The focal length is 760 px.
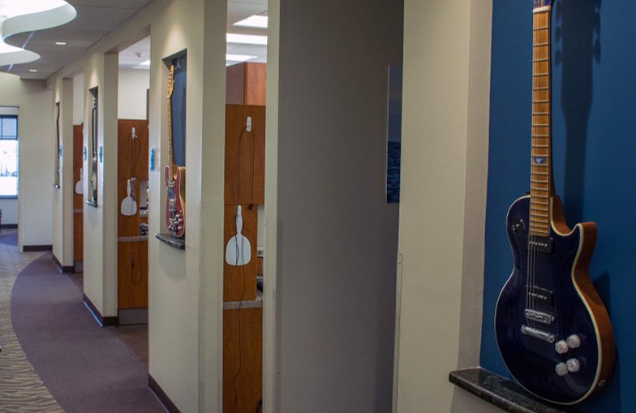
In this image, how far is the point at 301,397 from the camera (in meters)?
3.60

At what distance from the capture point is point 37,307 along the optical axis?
8.31m

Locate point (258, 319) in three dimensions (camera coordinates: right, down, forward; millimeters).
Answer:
(-369, 697, 4673)

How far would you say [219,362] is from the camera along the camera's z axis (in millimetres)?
4508

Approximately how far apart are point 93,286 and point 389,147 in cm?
516

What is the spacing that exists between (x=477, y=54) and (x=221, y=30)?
253 cm

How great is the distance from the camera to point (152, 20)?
5617 mm

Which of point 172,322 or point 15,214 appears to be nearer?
point 172,322

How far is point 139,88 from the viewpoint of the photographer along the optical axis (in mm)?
12561

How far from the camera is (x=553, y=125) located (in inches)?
79.8

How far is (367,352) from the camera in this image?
149 inches

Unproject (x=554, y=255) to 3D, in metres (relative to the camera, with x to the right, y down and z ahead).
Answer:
(0.59, 0.12, 1.91)

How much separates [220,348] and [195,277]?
456 mm

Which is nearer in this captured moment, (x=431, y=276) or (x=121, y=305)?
(x=431, y=276)

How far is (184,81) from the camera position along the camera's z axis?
5.00 metres

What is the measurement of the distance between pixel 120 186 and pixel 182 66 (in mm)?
2871

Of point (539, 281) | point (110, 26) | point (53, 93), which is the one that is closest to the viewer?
point (539, 281)

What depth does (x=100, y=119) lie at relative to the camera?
24.1 ft

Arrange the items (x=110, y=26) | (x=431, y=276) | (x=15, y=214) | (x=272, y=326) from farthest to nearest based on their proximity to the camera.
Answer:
(x=15, y=214), (x=110, y=26), (x=272, y=326), (x=431, y=276)

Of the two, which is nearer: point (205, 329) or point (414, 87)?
point (414, 87)

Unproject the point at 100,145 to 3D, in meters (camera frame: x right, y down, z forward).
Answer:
(-2.15, -0.60, 7.45)

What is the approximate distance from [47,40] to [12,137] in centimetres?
1010

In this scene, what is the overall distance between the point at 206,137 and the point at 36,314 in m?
4.50
